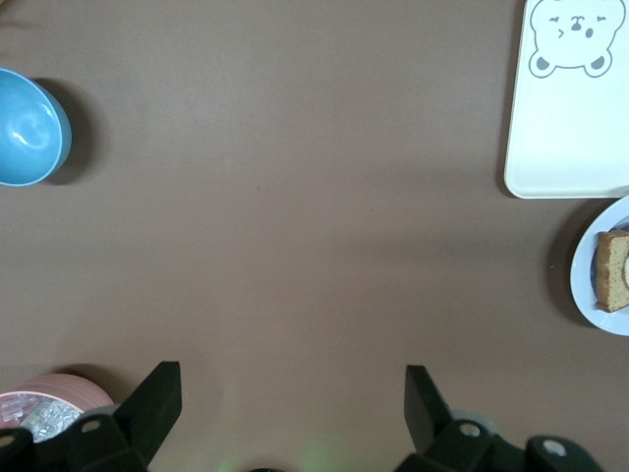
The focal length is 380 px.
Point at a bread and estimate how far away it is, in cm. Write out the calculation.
Position in the image: (612, 251)
Edge pixels: (612, 231), (612, 312)
Size in the image = 312 - 231 = 81 px
Actual size ~ 11.3 cm
Distance = focal length * actual size / size in the image = 380 * 11.3 / 81 = 53.0 cm
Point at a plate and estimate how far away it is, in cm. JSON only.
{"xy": [614, 218], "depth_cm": 50.0}
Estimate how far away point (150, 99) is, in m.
0.485
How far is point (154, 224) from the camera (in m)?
0.527
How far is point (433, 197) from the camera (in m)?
0.520
